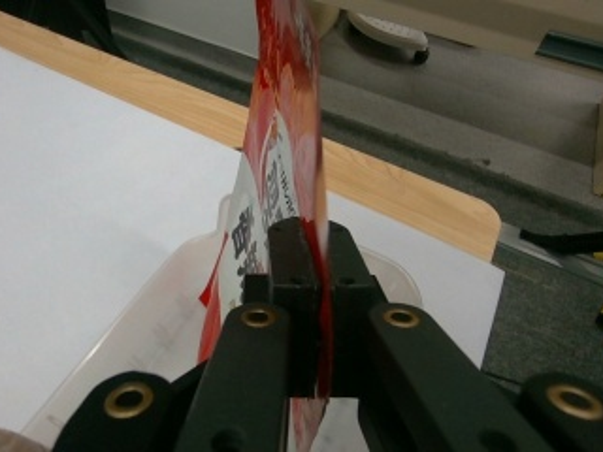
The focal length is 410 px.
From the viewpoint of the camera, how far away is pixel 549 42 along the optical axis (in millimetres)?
1128

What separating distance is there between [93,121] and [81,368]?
263 millimetres

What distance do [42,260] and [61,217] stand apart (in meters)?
0.043

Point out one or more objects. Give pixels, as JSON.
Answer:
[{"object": "packet", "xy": [285, 142]}]

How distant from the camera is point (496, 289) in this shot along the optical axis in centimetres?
32.9

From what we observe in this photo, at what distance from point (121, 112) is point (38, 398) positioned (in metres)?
0.291

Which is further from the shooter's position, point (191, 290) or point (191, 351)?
point (191, 290)

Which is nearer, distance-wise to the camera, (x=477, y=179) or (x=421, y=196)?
(x=421, y=196)

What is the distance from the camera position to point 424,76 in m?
1.673

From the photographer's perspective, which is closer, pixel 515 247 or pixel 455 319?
pixel 455 319

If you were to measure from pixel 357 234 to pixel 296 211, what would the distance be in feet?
0.793

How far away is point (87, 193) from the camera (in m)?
0.342

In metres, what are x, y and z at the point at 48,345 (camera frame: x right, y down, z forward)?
(-0.167, 0.079, 0.256)

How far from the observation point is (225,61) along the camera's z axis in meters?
1.592

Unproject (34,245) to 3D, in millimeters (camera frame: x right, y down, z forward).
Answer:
(-208, 15, 302)

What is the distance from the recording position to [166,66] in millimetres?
1586

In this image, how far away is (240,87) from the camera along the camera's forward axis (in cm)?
153.6

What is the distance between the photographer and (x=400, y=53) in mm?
1772
